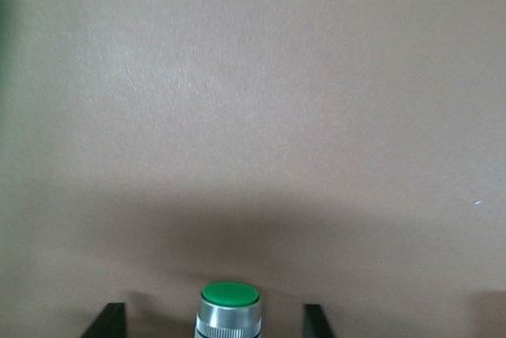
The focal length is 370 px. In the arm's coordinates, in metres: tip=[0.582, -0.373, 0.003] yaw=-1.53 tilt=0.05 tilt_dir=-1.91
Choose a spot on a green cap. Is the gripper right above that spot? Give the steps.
Green cap: pixel (223, 294)
Where the gripper would land: (214, 318)
Gap right in the image ≈ 0.004 m
Gap up in the image ≈ 0.014 m
Image right, in the arm's axes = (cos(yaw), sin(yaw)) = (cos(-1.53), sin(-1.53)) = (0.041, -0.999)
Image up, in the arm's axes = (-sin(yaw), cos(yaw)) = (0.999, 0.041)
Move = gap right × image right + gap up × image up = 0.004 × (0.041, -0.999) + 0.014 × (0.999, 0.041) = (0.014, -0.003) m
New position = tip + move = (0.582, -0.373) + (0.014, -0.003) = (0.596, -0.376) m
Length of the move = √(0.014² + (-0.003)²) = 0.014 m
Lined up (within 0.02 m)? 0.014 < 0.02, so yes
